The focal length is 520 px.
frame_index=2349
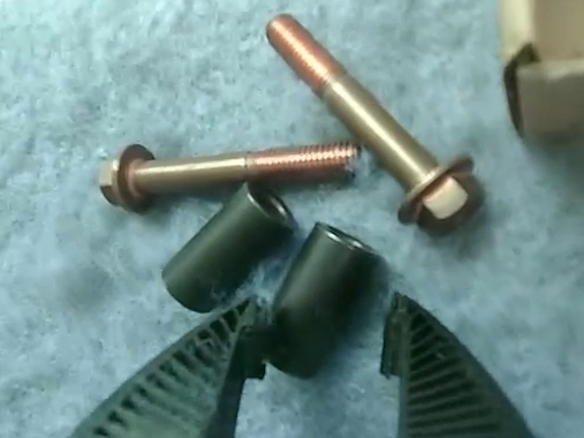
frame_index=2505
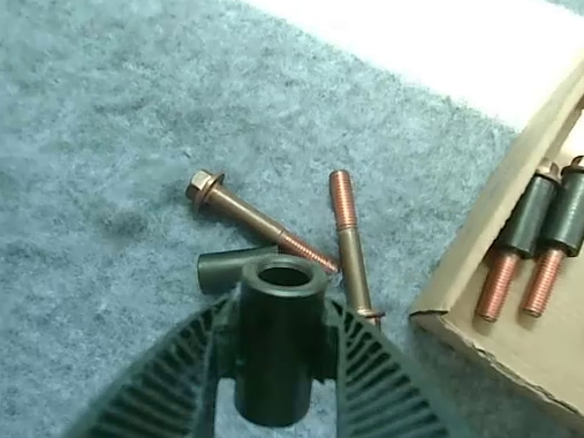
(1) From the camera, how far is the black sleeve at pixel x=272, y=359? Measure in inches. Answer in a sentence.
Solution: Seen from the camera, the black sleeve at pixel x=272, y=359 lies at a depth of 4.6 in.
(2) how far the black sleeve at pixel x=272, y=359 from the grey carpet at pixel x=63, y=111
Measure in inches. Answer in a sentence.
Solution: The distance of the black sleeve at pixel x=272, y=359 from the grey carpet at pixel x=63, y=111 is about 7.4 in.
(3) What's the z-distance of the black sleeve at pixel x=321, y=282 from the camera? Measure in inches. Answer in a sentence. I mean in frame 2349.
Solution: The black sleeve at pixel x=321, y=282 has a depth from the camera of 4.7 in.
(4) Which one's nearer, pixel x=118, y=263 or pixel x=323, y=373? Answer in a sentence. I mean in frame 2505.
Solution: In the comparison between pixel x=118, y=263 and pixel x=323, y=373, the closer to the camera is pixel x=323, y=373.
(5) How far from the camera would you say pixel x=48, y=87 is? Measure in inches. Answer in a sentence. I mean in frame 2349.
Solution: Seen from the camera, pixel x=48, y=87 lies at a depth of 7.3 in.
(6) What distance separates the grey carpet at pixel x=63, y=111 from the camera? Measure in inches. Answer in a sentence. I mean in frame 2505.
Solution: From where the picture was taken, the grey carpet at pixel x=63, y=111 is about 9.8 in away.
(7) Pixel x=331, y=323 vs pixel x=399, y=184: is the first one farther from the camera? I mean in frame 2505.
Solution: no
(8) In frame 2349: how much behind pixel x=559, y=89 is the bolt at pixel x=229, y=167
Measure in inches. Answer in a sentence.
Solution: The bolt at pixel x=229, y=167 is more remote from the camera than pixel x=559, y=89 by 2.5 in.
